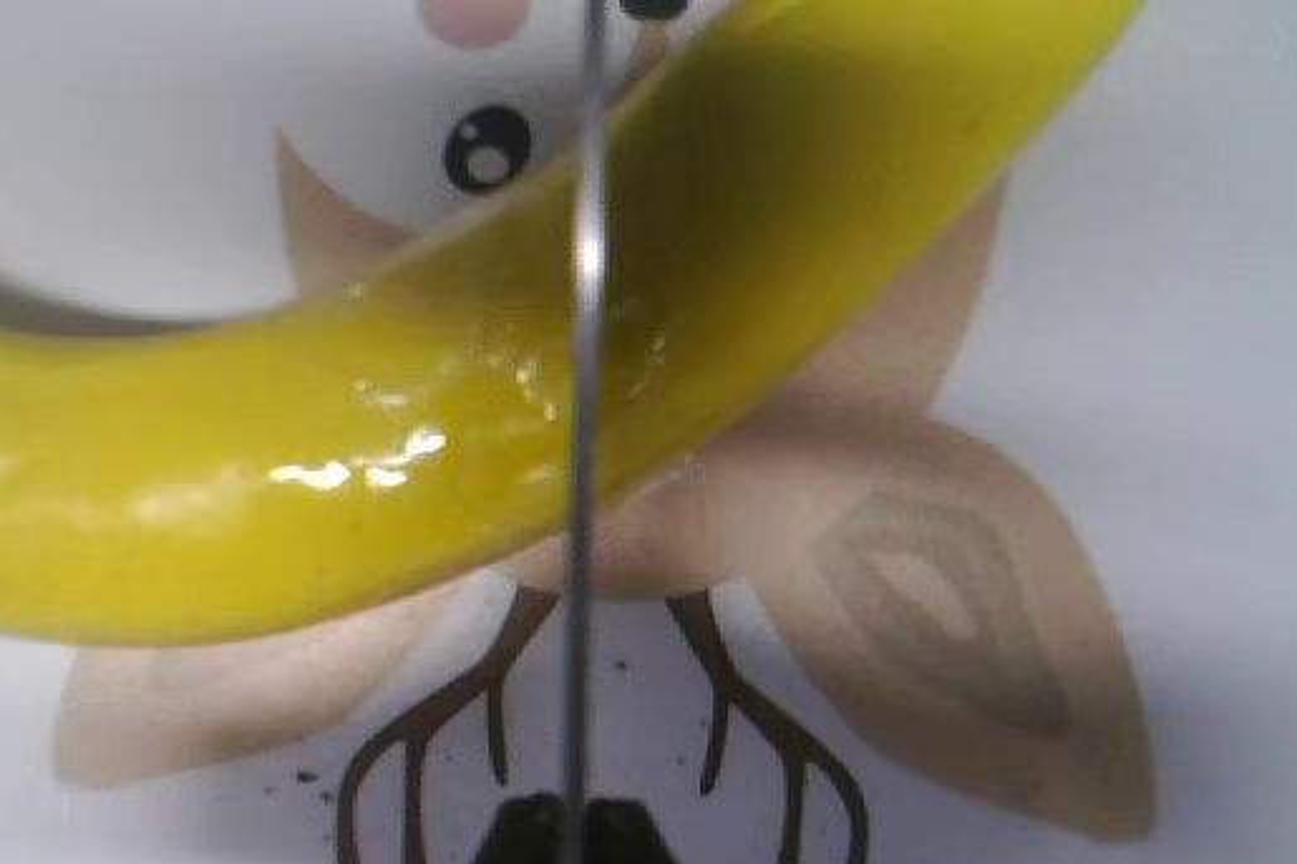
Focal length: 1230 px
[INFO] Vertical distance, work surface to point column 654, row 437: 2.8 centimeters
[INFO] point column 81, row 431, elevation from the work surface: 3.2 centimeters
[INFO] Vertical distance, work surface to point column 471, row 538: 3.0 centimeters
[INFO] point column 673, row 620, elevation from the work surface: 0.0 centimeters
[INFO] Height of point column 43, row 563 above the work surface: 2.9 centimeters
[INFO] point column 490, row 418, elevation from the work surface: 3.5 centimeters
